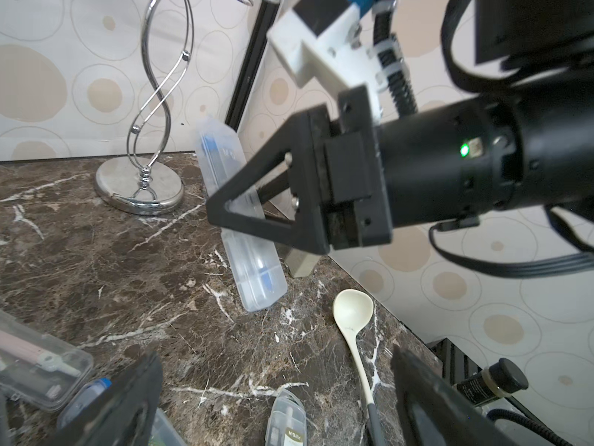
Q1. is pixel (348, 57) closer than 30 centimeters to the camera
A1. Yes.

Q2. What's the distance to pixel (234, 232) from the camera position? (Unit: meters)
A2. Roughly 0.157 meters.

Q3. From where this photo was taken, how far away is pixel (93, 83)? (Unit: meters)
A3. Roughly 0.408 meters.

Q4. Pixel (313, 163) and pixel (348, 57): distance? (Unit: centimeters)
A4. Roughly 7.6 centimeters.

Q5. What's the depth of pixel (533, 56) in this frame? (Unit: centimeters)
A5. Roughly 10.9 centimeters.

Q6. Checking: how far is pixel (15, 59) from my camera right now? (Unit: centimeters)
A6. Roughly 31.8 centimeters.

